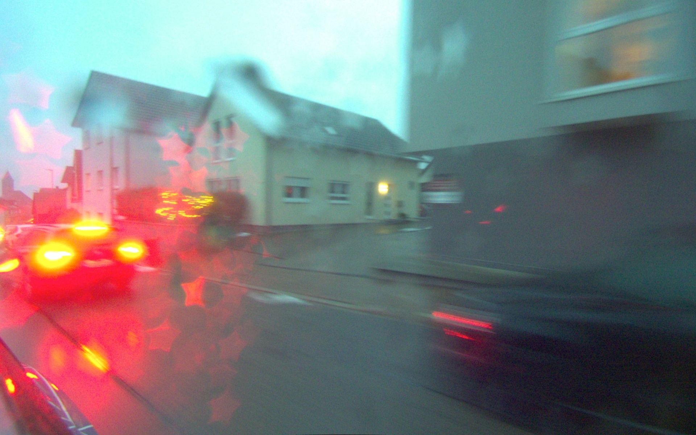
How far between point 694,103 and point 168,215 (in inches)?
606

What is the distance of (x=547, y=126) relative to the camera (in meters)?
6.38

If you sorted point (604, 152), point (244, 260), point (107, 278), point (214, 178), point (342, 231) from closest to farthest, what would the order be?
point (604, 152)
point (107, 278)
point (244, 260)
point (342, 231)
point (214, 178)

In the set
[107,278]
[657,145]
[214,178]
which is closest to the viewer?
[657,145]

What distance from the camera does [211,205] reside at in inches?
592

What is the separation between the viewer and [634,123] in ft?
17.7

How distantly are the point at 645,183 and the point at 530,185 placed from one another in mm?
1625

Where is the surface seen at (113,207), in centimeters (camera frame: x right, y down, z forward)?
(-1328, -51, 2098)

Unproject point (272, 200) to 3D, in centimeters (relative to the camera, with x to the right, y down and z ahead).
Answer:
(-315, -69, 1612)

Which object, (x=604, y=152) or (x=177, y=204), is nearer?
(x=604, y=152)

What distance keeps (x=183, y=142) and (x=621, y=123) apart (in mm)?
21630

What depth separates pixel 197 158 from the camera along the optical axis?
20.7m

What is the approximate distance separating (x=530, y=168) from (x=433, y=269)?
8.59 ft

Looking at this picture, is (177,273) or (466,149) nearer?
(466,149)

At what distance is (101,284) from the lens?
23.1ft

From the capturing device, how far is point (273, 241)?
14.0m

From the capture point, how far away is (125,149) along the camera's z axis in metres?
19.6

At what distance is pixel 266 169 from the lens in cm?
1586

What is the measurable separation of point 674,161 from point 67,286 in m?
10.1

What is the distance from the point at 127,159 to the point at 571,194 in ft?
68.3

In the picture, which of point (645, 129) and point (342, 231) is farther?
point (342, 231)

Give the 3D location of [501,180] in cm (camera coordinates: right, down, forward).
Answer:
(307, -67, 698)

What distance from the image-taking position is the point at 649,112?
16.1ft
